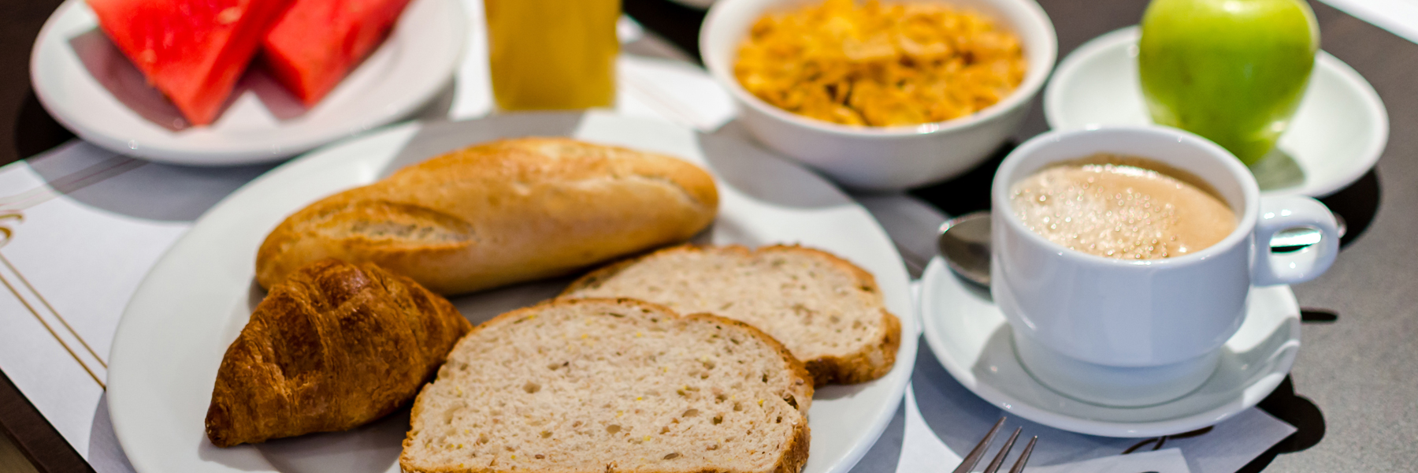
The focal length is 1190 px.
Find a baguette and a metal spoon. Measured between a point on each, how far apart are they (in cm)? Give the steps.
Baguette: pixel (499, 214), depth ≈ 45.0 cm
Metal spoon: pixel (976, 244), depth ≈ 46.0 cm
Offset across the image ≈ 18.3 cm
Depth offset = 46.0 - 45.0 = 1.0 cm
Distance = √(offset across the image² + depth offset²) = √(18.3² + 1.0²) = 18.3 cm
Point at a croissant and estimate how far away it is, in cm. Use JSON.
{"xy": [331, 352], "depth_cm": 38.3}
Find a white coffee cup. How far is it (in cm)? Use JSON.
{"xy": [1141, 297], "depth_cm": 35.8}
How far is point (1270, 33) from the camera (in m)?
0.472
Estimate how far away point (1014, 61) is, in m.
0.516
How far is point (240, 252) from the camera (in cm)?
45.6
